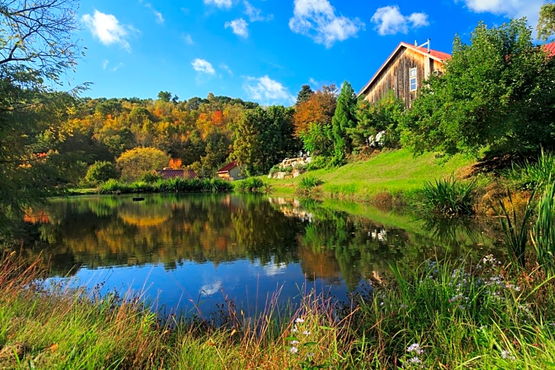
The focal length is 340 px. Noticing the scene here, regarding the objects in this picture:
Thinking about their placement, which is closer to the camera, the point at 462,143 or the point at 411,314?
the point at 411,314

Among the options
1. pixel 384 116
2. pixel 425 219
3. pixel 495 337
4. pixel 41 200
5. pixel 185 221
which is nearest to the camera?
pixel 495 337

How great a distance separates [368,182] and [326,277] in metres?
16.6

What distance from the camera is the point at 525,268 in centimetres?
445

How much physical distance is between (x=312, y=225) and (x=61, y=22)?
10168 mm

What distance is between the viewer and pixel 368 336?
356 cm

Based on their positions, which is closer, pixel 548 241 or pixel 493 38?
pixel 548 241

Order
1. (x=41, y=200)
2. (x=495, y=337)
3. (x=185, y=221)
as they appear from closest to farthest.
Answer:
(x=495, y=337) → (x=41, y=200) → (x=185, y=221)

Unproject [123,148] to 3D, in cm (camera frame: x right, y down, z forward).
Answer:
(-2912, -690, 6362)

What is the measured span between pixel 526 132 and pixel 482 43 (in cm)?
368

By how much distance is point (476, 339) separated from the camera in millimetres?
2715

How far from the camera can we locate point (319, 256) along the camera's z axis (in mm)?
8523

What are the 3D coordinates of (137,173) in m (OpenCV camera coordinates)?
(-22.60, -1.82, 54.59)

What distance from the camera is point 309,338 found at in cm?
302

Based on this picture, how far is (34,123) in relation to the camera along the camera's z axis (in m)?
7.20

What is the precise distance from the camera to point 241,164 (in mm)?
50969

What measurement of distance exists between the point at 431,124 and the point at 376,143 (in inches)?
685

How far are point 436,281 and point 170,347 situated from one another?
3.13m

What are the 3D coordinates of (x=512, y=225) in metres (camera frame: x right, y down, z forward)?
(5.72, 0.98, 8.20)

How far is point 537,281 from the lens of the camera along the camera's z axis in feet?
12.4

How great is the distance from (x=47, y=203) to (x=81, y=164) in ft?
3.73

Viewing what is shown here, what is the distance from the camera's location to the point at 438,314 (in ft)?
10.9

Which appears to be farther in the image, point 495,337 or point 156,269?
point 156,269
